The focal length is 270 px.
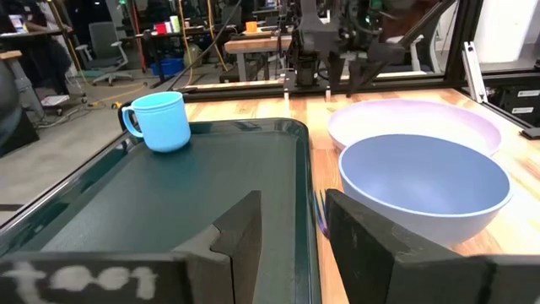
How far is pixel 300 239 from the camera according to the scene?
0.29 m

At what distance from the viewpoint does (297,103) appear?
689 mm

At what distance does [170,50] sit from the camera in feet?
13.42

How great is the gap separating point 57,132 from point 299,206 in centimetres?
314.7

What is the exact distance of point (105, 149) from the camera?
0.50 m

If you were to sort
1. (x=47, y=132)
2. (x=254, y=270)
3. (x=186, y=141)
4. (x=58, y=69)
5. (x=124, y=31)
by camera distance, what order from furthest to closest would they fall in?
(x=124, y=31), (x=58, y=69), (x=47, y=132), (x=186, y=141), (x=254, y=270)

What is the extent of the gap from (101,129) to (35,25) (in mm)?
1671

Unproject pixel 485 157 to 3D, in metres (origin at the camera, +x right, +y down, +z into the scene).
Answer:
(0.204, 0.003, 0.259)

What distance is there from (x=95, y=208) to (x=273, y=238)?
0.26 metres

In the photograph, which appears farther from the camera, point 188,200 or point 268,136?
point 268,136

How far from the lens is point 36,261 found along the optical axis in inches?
1.40

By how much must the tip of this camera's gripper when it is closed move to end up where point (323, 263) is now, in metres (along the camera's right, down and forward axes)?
(0.039, 0.085, 0.149)

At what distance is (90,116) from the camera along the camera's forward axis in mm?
2973

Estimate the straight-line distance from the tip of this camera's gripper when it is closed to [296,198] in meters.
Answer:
0.25

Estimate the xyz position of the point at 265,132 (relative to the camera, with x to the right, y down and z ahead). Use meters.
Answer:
(-0.014, -0.044, 0.547)

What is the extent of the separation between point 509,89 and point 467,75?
13.6cm

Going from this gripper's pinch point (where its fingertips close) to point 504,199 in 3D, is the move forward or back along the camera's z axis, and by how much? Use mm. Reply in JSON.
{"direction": "forward", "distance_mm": 90}

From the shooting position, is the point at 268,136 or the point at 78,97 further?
the point at 78,97

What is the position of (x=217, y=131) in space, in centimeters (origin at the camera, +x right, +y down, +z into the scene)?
(-11.4, -4.7, 56.6)

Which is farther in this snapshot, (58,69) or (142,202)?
(58,69)

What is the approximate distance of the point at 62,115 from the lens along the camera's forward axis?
299.1 cm

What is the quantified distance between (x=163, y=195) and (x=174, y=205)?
3.3 centimetres

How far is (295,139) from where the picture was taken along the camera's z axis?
505 mm

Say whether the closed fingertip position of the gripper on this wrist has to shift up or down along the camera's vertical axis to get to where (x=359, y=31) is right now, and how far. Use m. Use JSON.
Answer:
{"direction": "up", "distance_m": 0.220}

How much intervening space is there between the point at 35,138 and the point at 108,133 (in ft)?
2.26

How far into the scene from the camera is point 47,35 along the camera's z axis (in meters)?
3.10

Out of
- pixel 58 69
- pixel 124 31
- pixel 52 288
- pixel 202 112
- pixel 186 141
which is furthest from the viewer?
pixel 124 31
